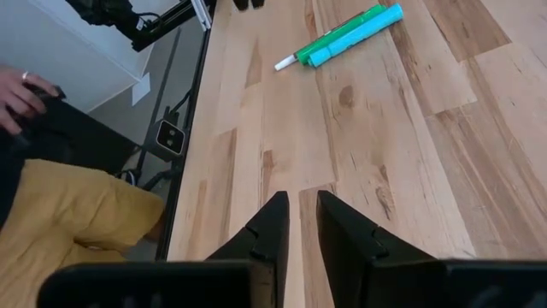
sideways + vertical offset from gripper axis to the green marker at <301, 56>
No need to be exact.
right 2 centimetres and up 5 centimetres
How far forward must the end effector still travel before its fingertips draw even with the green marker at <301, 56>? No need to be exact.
30 centimetres
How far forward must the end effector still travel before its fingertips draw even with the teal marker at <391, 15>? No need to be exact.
26 centimetres
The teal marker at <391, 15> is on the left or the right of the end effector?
right
